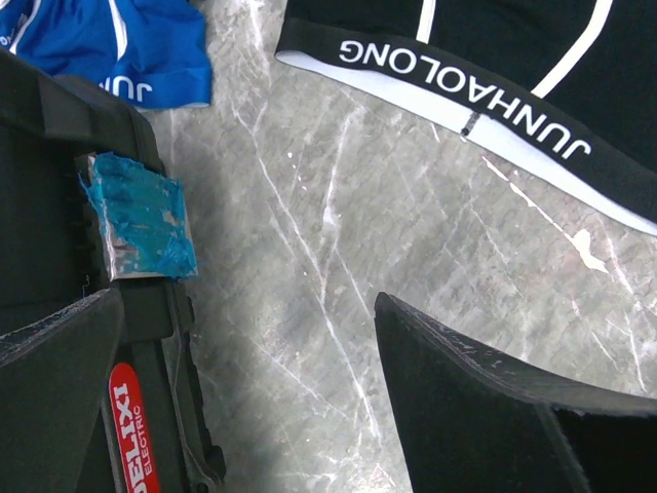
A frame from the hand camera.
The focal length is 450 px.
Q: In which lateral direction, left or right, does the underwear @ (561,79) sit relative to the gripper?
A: right
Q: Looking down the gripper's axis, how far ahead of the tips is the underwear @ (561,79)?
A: about 21.4 cm
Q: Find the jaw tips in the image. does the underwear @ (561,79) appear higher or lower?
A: higher
